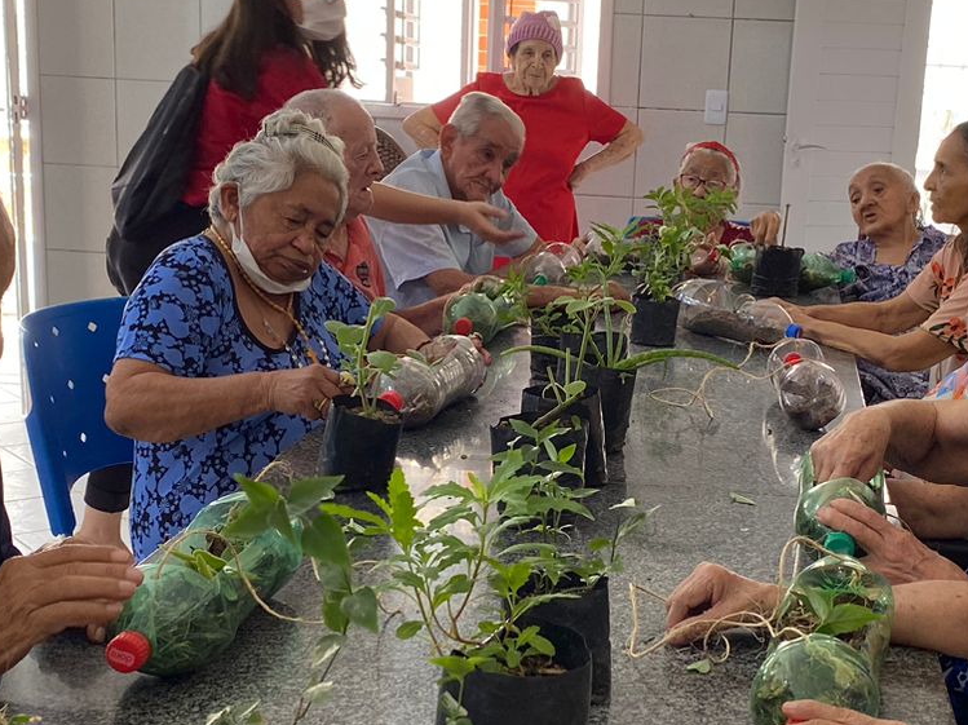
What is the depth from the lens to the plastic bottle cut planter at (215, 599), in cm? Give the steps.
Opposite edges: (247, 504), (106, 657)
Actual size across the line of sight ≈ 19.5 cm
Size in pixels = sqrt((247 - 106)^2 + (657 - 504)^2) = 208 px
Focal length ≈ 1450 px
Depth = focal length * actual size / size in pixels = 1450 * 19.5 / 208 = 135.9 cm
